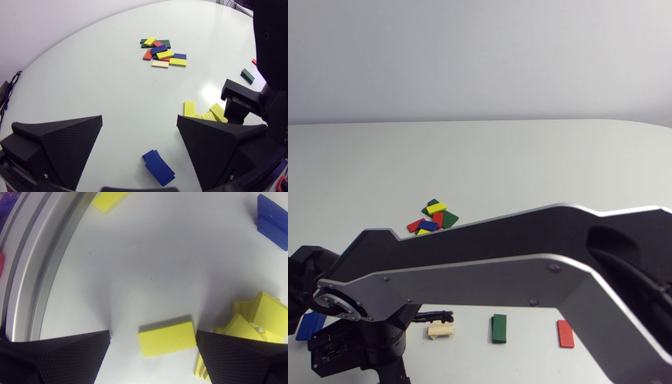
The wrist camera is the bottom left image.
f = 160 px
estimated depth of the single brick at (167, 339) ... 11.2 centimeters
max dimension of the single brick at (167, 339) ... 4.2 centimeters
